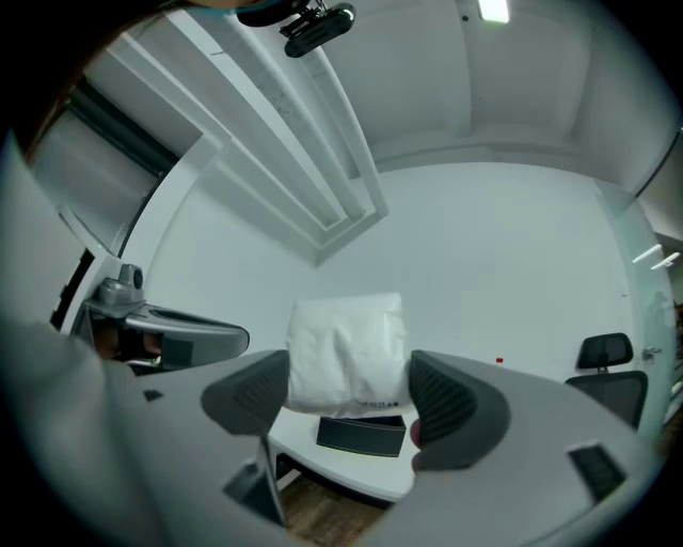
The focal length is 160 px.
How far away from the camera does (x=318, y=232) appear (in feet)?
4.298

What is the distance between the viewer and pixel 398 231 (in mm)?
1037

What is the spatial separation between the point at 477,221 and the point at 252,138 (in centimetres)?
142.2

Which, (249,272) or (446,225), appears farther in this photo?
(446,225)

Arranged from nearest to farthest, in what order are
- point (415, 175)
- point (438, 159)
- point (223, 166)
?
point (223, 166) < point (415, 175) < point (438, 159)

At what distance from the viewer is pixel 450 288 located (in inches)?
29.82

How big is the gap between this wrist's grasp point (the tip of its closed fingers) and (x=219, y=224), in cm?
80.4

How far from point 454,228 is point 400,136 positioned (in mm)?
1707

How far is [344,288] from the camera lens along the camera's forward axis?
106.3 cm

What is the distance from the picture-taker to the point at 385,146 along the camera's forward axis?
1729mm

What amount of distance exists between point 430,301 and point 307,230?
95.8cm

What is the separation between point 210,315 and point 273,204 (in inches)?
27.70

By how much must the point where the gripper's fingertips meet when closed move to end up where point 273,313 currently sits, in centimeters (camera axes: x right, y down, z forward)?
(-40.1, 19.7, 77.9)

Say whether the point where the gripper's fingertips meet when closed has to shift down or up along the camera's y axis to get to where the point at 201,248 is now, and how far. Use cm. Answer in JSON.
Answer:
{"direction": "up", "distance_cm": 14.8}

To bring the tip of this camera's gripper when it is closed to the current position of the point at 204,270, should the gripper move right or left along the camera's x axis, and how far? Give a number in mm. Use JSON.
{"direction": "left", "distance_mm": 583}

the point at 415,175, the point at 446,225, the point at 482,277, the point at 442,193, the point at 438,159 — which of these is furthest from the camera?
the point at 438,159

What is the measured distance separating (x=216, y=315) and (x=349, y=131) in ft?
3.430

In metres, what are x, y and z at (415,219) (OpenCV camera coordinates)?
(0.489, -0.347, 1.009)

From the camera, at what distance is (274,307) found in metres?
0.898

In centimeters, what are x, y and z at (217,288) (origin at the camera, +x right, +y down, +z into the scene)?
(-56.2, 8.0, 60.9)

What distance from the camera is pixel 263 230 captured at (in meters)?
0.840

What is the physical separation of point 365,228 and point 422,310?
0.703 m

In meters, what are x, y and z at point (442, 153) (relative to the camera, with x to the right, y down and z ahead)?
(1.035, -1.231, 1.307)

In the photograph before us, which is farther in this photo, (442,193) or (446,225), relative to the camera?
(442,193)

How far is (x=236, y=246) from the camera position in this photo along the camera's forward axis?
0.699 m

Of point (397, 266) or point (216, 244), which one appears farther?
point (397, 266)

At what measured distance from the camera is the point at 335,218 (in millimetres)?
1344
